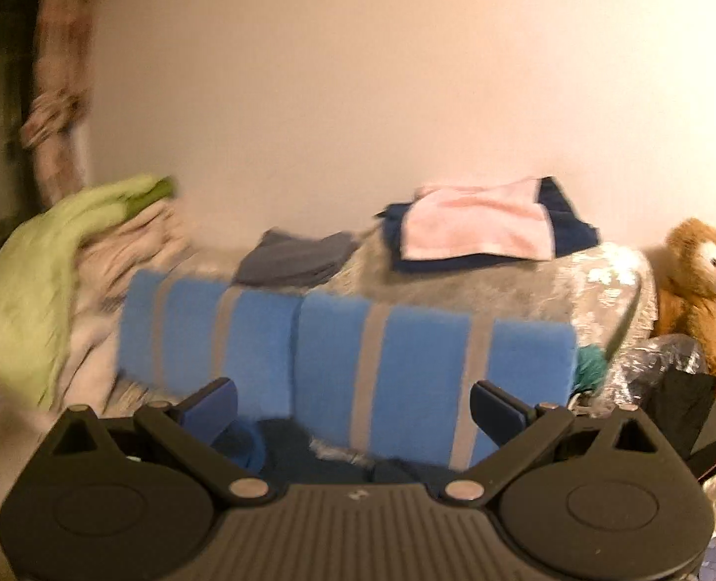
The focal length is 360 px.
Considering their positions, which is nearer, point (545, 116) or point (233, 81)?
point (545, 116)

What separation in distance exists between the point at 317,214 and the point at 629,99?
904mm

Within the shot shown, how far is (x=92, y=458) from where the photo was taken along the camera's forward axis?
5.5 centimetres

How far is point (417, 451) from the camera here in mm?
713

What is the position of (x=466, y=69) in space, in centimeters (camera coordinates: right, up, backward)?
(26.1, 53.1, -74.6)

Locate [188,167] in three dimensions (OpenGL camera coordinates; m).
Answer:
(-0.597, 0.437, -1.158)

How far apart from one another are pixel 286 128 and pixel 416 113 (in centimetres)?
37.9

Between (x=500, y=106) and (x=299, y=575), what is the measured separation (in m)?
0.927

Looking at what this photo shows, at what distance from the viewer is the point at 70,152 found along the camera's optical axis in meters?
1.243

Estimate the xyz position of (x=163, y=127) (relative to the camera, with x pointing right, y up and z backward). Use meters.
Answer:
(-0.718, 0.605, -1.135)

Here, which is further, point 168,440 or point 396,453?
point 396,453

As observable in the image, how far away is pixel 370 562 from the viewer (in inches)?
1.64

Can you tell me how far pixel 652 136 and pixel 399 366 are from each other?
2.692ft

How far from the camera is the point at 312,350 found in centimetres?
78.8

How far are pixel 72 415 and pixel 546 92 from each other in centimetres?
95.1

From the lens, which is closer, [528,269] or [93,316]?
[528,269]

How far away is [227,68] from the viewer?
961 millimetres

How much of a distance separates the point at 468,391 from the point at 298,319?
396 millimetres

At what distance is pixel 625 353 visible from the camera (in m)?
0.550

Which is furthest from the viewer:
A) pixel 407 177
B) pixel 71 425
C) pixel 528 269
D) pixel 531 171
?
pixel 407 177

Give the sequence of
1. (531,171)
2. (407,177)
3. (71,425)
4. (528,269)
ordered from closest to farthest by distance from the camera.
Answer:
(71,425)
(528,269)
(531,171)
(407,177)

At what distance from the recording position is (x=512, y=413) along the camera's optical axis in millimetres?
99

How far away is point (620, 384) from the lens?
0.538 metres
